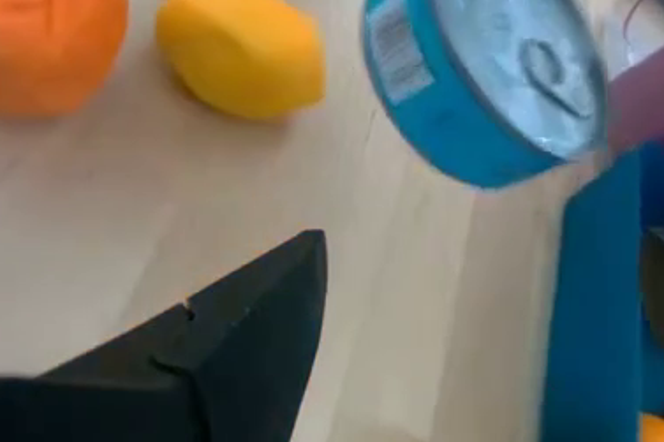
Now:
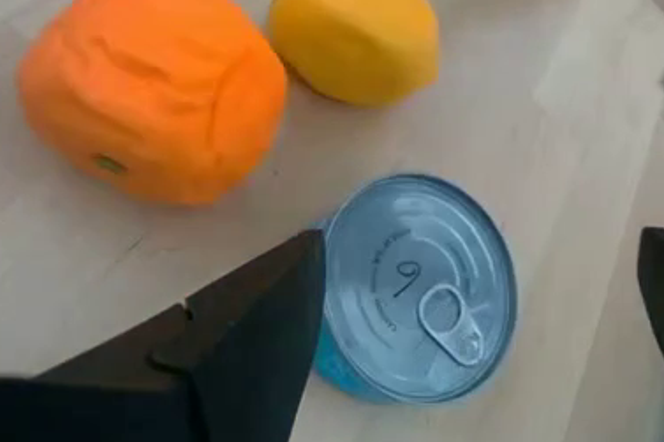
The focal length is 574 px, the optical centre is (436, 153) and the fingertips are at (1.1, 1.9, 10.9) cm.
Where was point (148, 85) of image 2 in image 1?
out of view
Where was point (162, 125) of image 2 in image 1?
[0, 22]
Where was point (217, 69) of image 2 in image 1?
out of view
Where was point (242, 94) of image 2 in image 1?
out of view
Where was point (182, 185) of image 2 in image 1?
[37, 83]
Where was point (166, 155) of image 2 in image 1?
[11, 50]
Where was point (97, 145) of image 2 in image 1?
out of view
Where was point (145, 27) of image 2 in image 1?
out of view
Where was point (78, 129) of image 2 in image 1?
out of view
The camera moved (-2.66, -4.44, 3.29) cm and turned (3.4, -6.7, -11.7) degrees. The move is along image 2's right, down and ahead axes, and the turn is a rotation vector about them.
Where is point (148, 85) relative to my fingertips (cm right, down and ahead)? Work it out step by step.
Match in image 1: out of view, so can't triangulate
Depth ≈ 15.1 cm
Right of the camera = (x − centre x) × depth / focal length = (148 − 436) × 15.1 / 574 = -7.6 cm
Down from the camera = (y − centre y) × depth / focal length = (85 − 153) × 15.1 / 574 = -1.8 cm
From the fingertips = (right, down, depth) − fingertips = (-7.6, -1.8, 15.1) − (1.1, 1.9, 10.9) = (-8.7, -3.7, 4.2) cm
Between the fingers? no
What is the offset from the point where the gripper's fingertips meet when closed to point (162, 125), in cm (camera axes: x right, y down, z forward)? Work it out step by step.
Match in image 1: (0, 22)
Lens distortion: small
Corrected for the turn = (0, 22) rotated by (-3.4, 6.7, 11.7) degrees = (131, -6)
Parallax in y = -6 − 125 = -131 px
Pixels from centre = -6 − 153 = -159 px
Depth = (focal length × move down − pixels from centre × move ahead) / parallax = (574 × (-4.44) − (-159) × 3.29) / (-131) = (-2548.56 − (-523.11)) / (-131) = -2025.45 / (-131) = 15.5 cm
Right of the camera = (x − centre x) × depth / focal length = (162 − 436) × 15.5 / 574 = -7.4 cm
Down from the camera = (y − centre y) × depth / focal length = (125 − 153) × 15.5 / 574 = -0.8 cm
From the fingertips = (right, down, depth) − fingertips = (-7.4, -0.8, 15.5) − (1.1, 1.9, 10.9) = (-8.5, -2.7, 4.6) cm
Between the fingers? no
